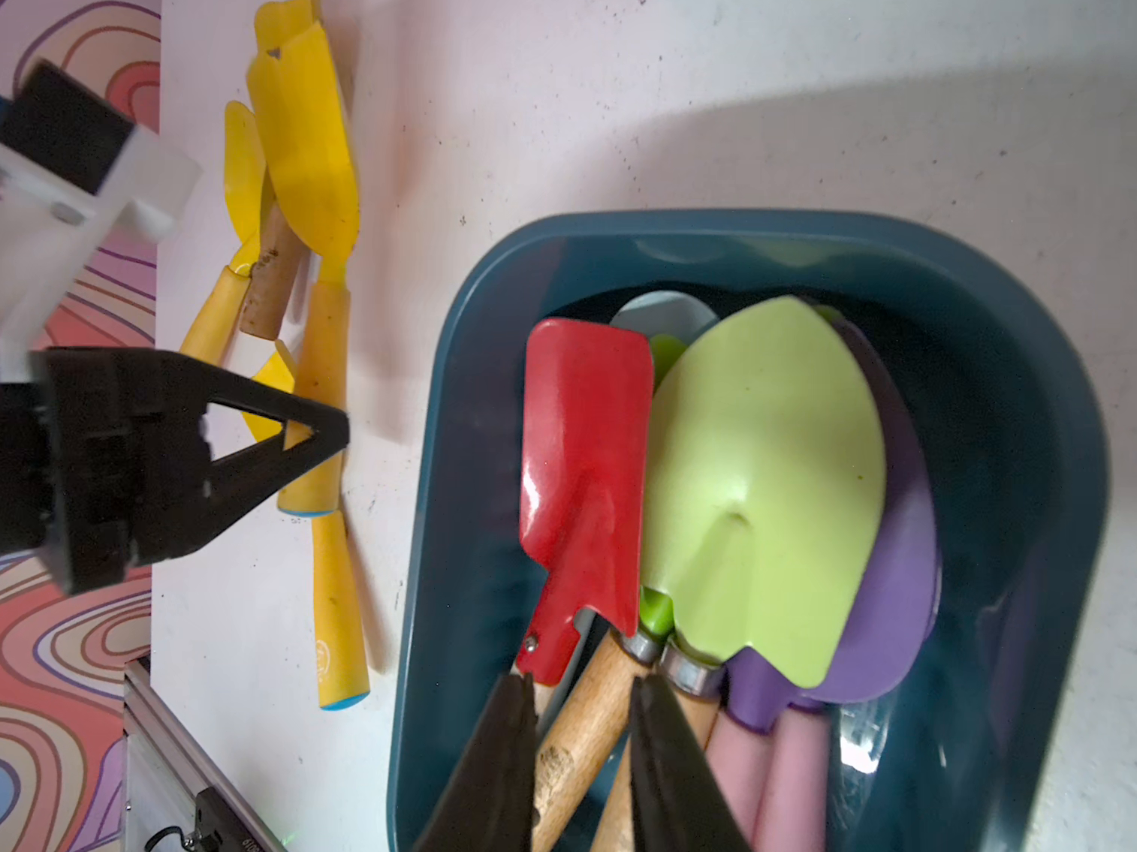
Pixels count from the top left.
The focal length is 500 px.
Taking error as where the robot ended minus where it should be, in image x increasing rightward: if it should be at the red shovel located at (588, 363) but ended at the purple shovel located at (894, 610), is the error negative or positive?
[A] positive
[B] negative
A
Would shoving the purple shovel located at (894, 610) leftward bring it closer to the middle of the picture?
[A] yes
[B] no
A
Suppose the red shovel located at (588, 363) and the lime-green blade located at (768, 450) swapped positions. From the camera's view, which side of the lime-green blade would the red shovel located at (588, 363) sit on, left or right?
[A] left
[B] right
B
